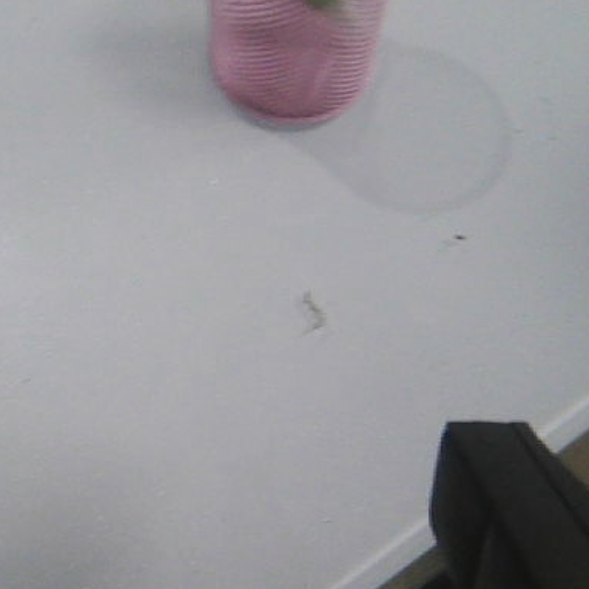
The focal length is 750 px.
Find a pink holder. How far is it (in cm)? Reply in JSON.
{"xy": [293, 25], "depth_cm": 29.8}
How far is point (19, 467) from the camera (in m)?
0.303
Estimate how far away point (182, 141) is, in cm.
35.8
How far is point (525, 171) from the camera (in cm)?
34.9
